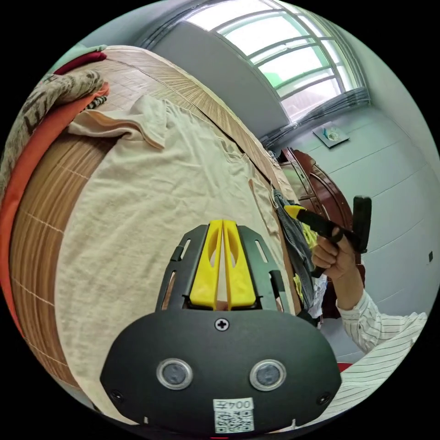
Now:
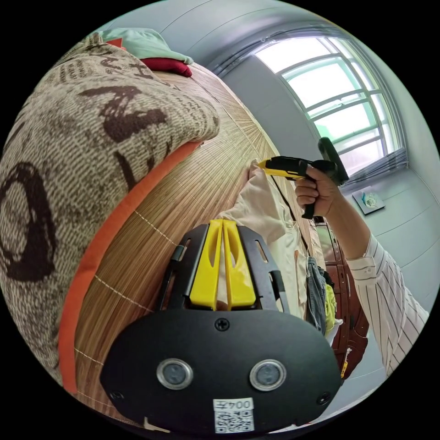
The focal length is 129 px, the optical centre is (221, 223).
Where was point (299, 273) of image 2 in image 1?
[261, 202]
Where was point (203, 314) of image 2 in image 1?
on the gripper
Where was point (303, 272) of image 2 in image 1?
[266, 202]
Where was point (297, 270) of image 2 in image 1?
[257, 199]
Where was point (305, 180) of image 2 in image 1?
moved
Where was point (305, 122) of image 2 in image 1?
[248, 69]
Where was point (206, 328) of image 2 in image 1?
on the gripper
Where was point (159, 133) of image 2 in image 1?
moved
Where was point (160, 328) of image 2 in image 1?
on the gripper
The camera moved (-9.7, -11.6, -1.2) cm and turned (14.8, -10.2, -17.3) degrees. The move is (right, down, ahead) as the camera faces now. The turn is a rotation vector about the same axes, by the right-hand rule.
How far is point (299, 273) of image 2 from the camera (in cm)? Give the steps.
Same point in image 1: (261, 202)
Lens distortion: too large to triangulate
Estimated depth ≈ 50.7 cm
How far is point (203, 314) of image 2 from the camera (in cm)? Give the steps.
Same point in image 1: it moves with the camera, so can't triangulate
Estimated depth ≈ 4.9 cm
